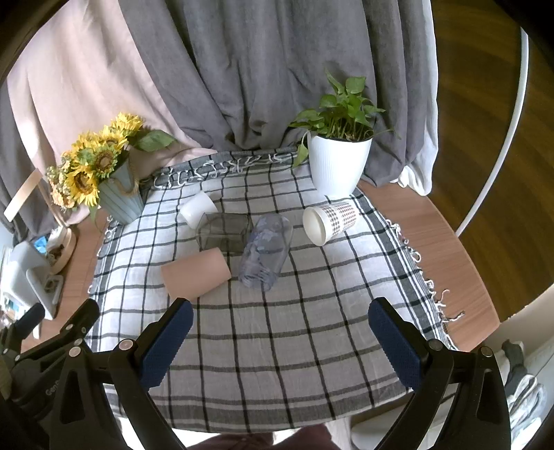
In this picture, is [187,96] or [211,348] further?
[187,96]

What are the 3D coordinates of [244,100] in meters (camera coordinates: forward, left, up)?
(0.450, 0.089, 0.344)

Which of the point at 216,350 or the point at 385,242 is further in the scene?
the point at 385,242

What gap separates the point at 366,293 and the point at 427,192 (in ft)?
1.22

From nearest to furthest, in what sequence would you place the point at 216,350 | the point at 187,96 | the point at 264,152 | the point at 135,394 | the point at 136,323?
the point at 135,394 → the point at 216,350 → the point at 136,323 → the point at 187,96 → the point at 264,152

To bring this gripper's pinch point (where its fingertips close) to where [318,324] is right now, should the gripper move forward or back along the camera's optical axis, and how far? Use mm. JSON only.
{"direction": "forward", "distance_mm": 178}

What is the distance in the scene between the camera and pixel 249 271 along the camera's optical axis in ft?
1.04

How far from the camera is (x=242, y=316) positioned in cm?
32.2

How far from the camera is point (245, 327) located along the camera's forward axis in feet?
1.02

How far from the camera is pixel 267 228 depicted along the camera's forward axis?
0.34 meters

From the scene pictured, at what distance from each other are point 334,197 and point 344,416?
0.44 m

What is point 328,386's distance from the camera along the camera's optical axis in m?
0.24

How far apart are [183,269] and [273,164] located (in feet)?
1.27

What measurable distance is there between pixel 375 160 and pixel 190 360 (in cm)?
59.4

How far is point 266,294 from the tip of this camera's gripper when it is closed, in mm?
226

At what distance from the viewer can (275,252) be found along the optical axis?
0.33 metres

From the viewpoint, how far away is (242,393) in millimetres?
244

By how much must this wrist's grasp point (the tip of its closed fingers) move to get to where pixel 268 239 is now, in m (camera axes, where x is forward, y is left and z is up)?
(0.204, 0.020, 0.035)

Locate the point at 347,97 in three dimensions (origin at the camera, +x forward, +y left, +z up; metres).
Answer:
(0.345, -0.134, 0.283)

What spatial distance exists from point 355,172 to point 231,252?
309 mm

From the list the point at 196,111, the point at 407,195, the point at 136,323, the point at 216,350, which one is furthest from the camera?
the point at 407,195

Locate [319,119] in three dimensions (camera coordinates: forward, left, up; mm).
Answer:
(336, -70, 213)

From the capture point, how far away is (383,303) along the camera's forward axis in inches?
3.62

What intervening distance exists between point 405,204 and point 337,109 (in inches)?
11.42

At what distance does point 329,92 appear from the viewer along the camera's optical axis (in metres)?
0.43

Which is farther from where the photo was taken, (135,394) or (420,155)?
(420,155)

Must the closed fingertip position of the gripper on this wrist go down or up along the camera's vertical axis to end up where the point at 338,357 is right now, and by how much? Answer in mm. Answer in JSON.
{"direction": "down", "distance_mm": 140}
